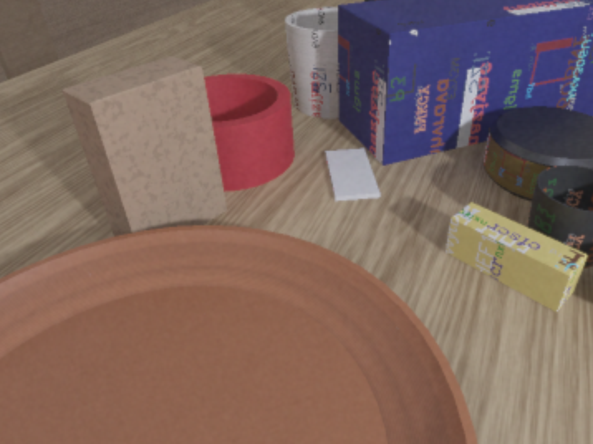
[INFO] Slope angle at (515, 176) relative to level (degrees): 90°
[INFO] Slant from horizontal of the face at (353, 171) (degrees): 0°
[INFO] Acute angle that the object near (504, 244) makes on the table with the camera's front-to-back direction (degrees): 39°
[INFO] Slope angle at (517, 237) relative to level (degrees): 1°
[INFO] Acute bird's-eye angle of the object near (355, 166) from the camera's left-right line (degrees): 87°
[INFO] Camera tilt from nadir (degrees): 53°
